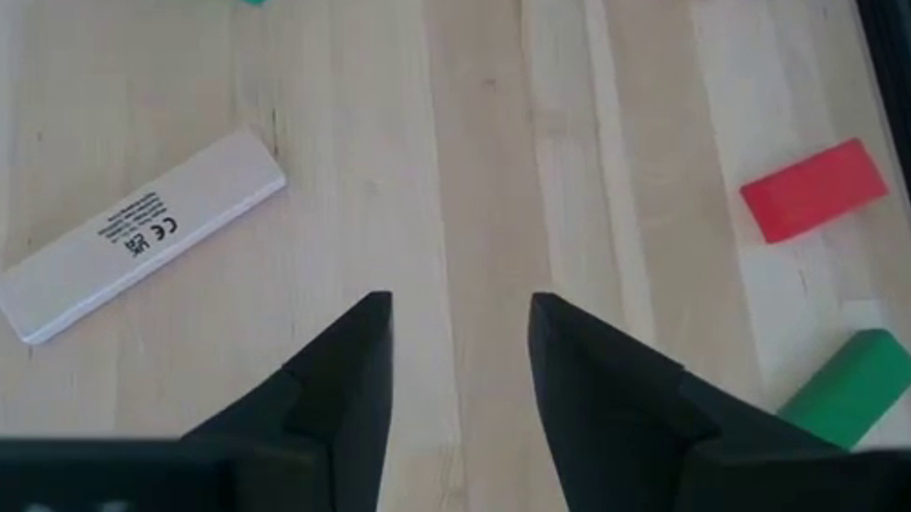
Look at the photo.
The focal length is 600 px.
Query: For a person facing the camera, which one is on their left, the plain tan wooden block seen at column 97, row 260 or the green block seen at column 869, row 372?
Result: the green block
Query: To swap the plain tan wooden block seen at column 97, row 260 and the green block seen at column 869, row 372, which way should someone at the camera slide the green block seen at column 869, row 372, left or right?
Result: left
Query: Scanning upward from the bottom edge of the image, which of the green block seen at column 869, row 372 or the red block seen at column 829, row 185 do you hit first?
Result: the green block
